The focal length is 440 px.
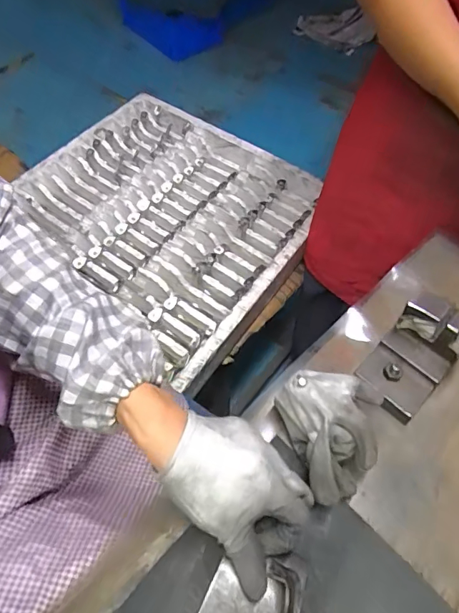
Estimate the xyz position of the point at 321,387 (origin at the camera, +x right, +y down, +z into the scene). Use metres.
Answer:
(0.077, 0.067, 0.378)

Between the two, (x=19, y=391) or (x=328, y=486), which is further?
(x=19, y=391)

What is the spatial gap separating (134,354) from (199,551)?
0.161 m

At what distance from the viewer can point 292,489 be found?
33.4cm

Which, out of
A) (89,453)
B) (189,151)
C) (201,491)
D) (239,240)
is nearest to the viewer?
(201,491)

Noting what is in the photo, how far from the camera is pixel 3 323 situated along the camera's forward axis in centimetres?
36.3

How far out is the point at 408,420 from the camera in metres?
0.406

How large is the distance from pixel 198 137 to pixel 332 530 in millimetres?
827

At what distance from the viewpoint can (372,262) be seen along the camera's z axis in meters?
0.748

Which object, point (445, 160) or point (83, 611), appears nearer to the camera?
point (83, 611)

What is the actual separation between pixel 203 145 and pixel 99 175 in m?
0.233

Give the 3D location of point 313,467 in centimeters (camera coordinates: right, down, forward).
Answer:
(6.6, 12.5, 35.9)

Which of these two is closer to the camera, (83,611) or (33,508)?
(83,611)

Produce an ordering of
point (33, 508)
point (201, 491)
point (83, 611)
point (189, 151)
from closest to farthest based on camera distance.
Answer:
1. point (201, 491)
2. point (83, 611)
3. point (33, 508)
4. point (189, 151)

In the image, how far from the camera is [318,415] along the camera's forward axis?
363 mm

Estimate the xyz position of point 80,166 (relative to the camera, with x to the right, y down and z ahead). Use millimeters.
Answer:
(-317, -299, 927)

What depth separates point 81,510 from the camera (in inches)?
17.86

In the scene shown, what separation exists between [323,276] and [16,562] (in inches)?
25.12

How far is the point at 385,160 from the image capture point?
574 mm

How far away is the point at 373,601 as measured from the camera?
0.340m

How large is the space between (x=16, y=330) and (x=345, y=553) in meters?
0.311

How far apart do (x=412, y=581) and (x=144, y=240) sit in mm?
675

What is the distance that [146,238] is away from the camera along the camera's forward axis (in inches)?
33.66
